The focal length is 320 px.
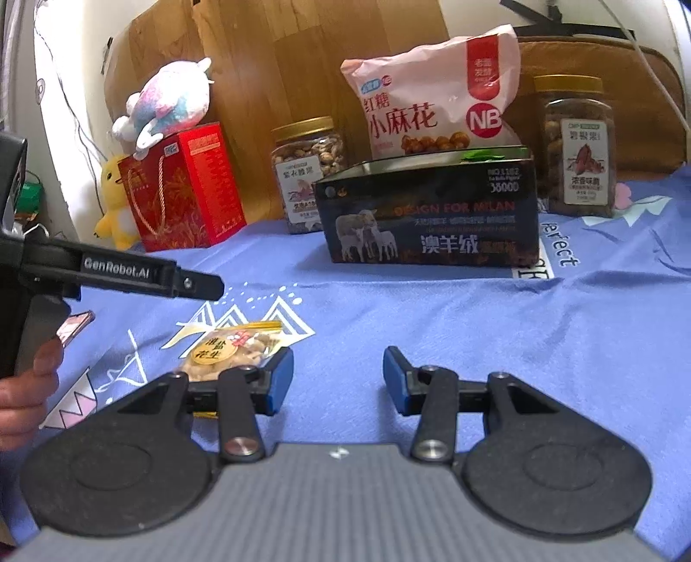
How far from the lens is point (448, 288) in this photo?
8.72 inches

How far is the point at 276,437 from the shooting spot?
0.148m

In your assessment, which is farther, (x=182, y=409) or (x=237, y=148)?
(x=237, y=148)

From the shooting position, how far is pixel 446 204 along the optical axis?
24.2 cm

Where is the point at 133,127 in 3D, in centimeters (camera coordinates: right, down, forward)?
(-36.4, -26.8, 44.3)

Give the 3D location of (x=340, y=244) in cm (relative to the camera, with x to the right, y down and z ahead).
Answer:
(0.2, -3.4, 31.5)

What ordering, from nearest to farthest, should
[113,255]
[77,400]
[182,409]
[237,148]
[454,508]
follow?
1. [454,508]
2. [182,409]
3. [113,255]
4. [77,400]
5. [237,148]

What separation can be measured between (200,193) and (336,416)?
43.0cm

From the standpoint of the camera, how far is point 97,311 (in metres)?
0.350

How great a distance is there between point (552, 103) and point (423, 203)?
0.211 meters

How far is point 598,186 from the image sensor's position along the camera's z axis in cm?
26.4

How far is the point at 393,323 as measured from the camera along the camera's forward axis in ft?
0.684

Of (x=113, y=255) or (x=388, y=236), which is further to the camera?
(x=388, y=236)

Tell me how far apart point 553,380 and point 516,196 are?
0.460 ft

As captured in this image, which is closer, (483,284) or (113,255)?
(113,255)

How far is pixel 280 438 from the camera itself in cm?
14.7

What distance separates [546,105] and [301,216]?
351mm

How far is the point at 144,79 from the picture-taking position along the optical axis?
20.07 inches

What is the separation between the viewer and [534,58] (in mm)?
288

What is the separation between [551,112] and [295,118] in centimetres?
37.8

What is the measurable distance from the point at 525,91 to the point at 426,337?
358mm

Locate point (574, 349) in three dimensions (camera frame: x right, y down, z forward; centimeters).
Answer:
(13.1, 3.9, 13.9)

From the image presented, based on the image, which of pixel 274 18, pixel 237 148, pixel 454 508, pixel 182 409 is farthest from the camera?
pixel 237 148
